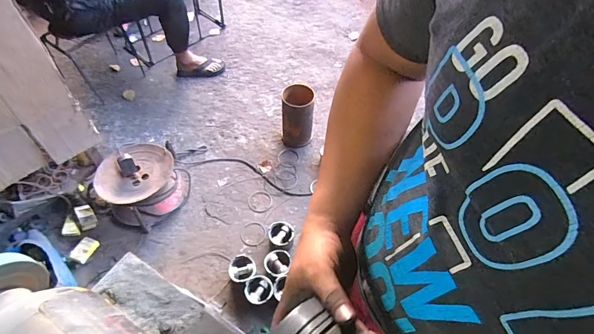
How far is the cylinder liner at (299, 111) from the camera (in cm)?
155.3
